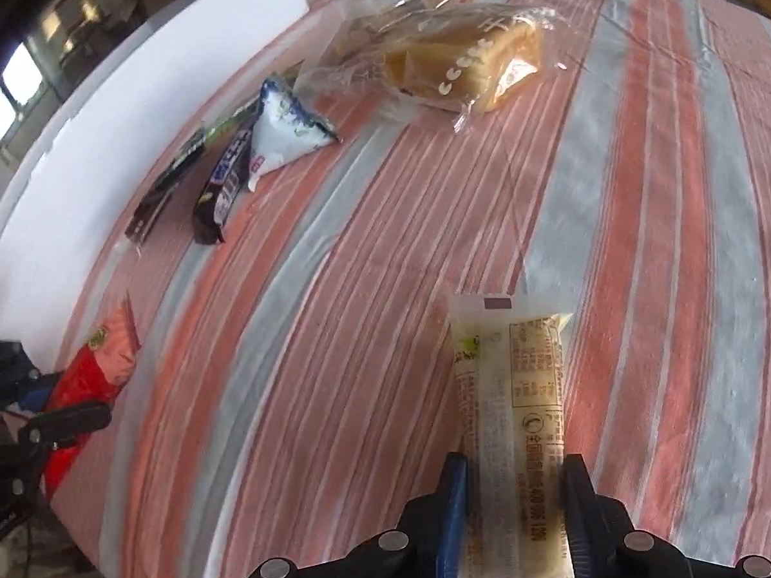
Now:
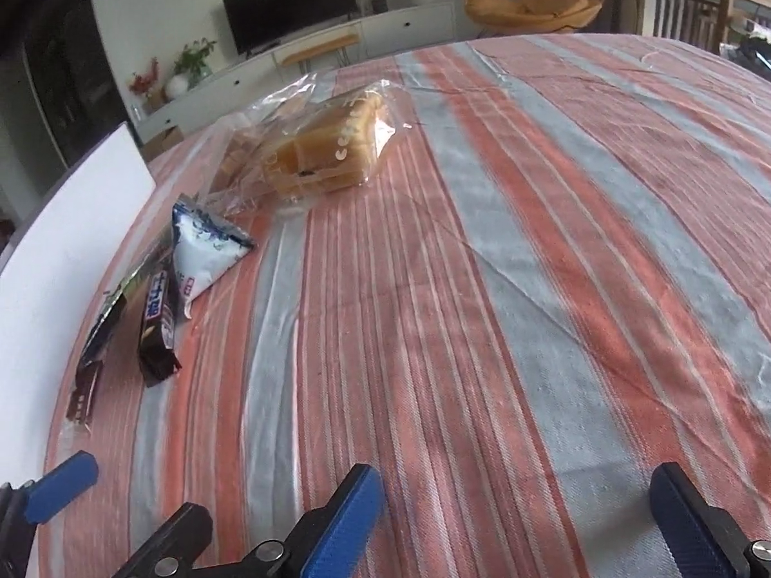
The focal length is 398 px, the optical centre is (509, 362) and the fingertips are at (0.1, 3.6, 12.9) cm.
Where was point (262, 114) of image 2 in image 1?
out of view
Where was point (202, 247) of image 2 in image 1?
[281, 130]
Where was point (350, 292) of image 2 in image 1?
[386, 249]
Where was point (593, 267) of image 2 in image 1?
[628, 361]
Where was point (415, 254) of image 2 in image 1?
[466, 240]
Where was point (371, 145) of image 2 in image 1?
[495, 82]
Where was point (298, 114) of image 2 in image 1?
[444, 11]
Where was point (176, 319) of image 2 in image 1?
[240, 188]
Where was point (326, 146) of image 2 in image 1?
[440, 67]
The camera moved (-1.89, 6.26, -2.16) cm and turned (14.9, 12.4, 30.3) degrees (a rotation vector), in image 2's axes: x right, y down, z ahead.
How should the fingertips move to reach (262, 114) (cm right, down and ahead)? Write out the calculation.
Match in image 1: out of view, so can't triangulate
Depth by eye ~ 17.7 cm
Right of the camera ~ -15.5 cm
Down from the camera ~ -15.5 cm
From the fingertips = (right, down, depth) - fingertips = (-15.5, -15.5, 17.7) - (0.1, 3.6, 12.9) = (-15.6, -19.1, 4.8) cm
If I closed now, would that point be between the fingertips? no
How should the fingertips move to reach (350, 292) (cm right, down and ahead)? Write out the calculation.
Match in image 1: (386, 249)
Lens distortion: small
Without the rotation = (386, 249) rotated by (-14.9, -12.4, -30.3) degrees = (272, 452)
Shift in y = 452 - 292 = 160 px
Pixels from centre = 452 - 362 = 90 px
Depth = (focal length * move down - pixels from centre * move ahead) / shift = (398 * 6.26 - 90 * (-2.16)) / 160 = (2491.48 - (-194.4)) / 160 = 2685.88 / 160 = 16.8 cm
Right of the camera ~ -7.2 cm
Down from the camera ~ -3.2 cm
From the fingertips = (right, down, depth) - fingertips = (-7.2, -3.2, 16.8) - (0.1, 3.6, 12.9) = (-7.3, -6.8, 3.9) cm
If I closed now, would that point be between the fingertips? no
